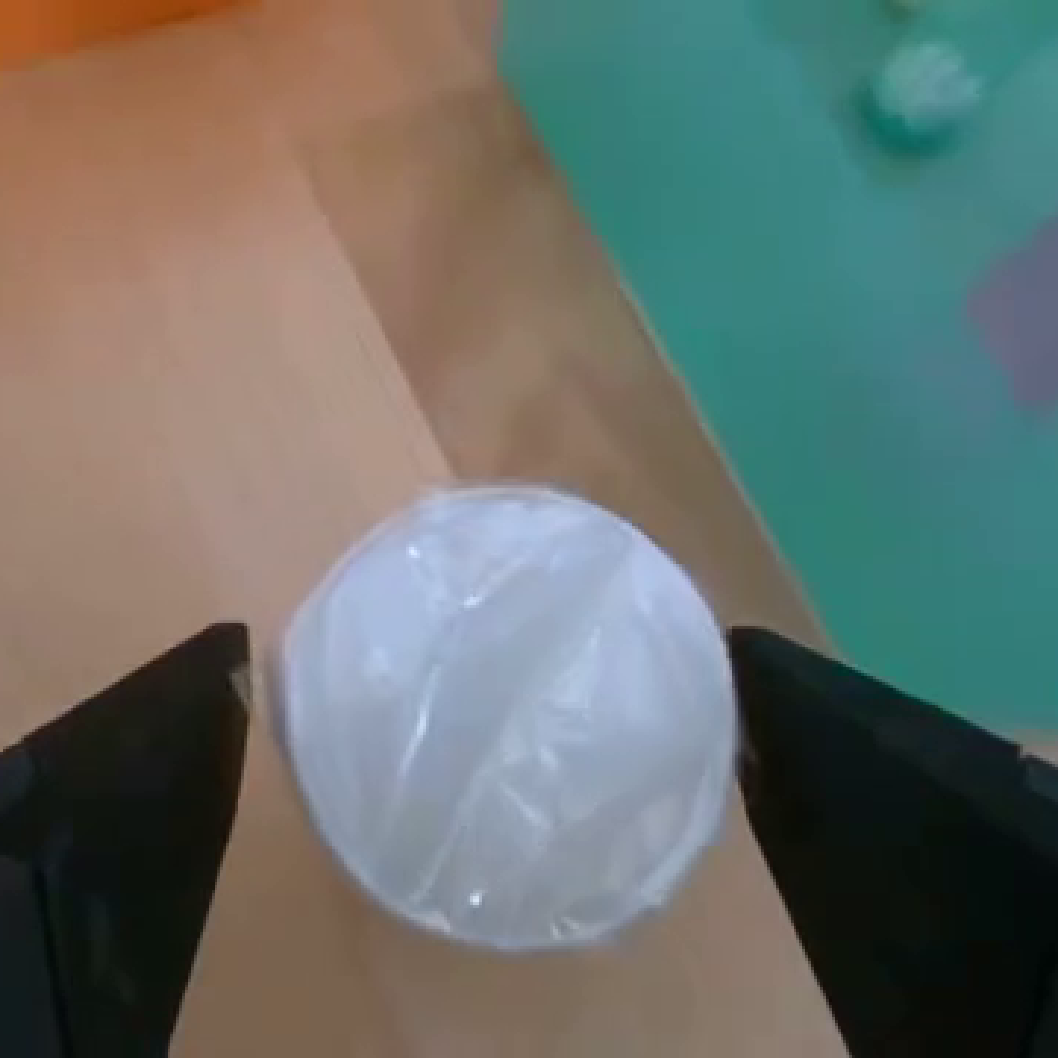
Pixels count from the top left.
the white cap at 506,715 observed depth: 0.094 meters
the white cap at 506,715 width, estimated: 0.046 meters
